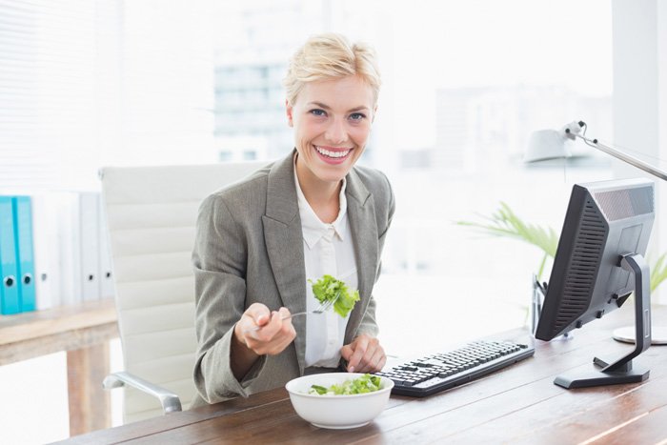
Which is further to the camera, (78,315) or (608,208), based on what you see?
(78,315)

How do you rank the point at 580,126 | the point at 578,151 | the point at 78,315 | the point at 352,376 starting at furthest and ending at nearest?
1. the point at 578,151
2. the point at 78,315
3. the point at 580,126
4. the point at 352,376

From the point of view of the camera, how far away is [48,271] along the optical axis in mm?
2852

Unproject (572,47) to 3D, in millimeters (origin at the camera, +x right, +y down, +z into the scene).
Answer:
(1402, -1030, 4648)

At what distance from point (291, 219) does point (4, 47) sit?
5.26 feet

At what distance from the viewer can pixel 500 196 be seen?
804 cm

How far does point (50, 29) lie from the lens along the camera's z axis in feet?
9.56

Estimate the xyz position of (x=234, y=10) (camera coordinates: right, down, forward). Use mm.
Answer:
(-658, -1417, 5277)

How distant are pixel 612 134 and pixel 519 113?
3.01 m

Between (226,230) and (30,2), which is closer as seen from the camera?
(226,230)

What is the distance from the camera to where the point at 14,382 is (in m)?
2.80

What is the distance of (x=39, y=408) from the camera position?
2910mm

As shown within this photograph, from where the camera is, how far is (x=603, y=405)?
1.46m

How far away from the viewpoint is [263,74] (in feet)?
17.7

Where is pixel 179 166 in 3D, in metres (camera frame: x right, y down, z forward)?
(-0.42, -0.15, 2.17)

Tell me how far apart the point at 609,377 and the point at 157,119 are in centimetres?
238

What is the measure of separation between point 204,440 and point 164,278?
919 millimetres

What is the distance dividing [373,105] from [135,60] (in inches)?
71.5

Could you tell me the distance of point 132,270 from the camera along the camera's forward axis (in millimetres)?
2084

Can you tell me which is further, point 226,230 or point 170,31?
point 170,31

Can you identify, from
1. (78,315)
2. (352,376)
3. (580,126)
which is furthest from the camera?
(78,315)

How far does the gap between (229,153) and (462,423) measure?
4.91 meters

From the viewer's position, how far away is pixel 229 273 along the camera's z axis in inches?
66.2
